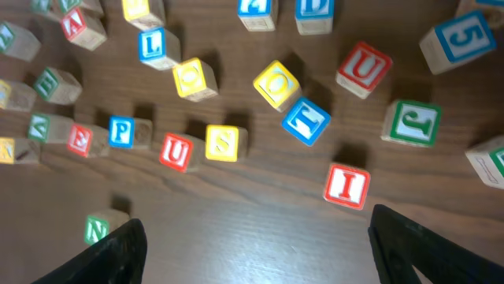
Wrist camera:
Aiming the tool tip at the wooden cube at (57, 86) without moving forward requires 22.1 centimetres to the left and 0.8 centimetres up.
Right now, the block at (366, 65) is 16.6 centimetres from the gripper tips.
The lateral shift required before the jaws line up with the yellow-topped cube at (276, 83) is 2.2 centimetres to the right.
Viewed through the wrist-mounted camera, the yellow-topped cube at (276, 83) is displaced vertically from the gripper's boresight by 2.5 centimetres up.
The forward offset of the wooden cube at (57, 86) from the gripper's fingertips along the gripper's pointing direction is 21.5 centimetres.
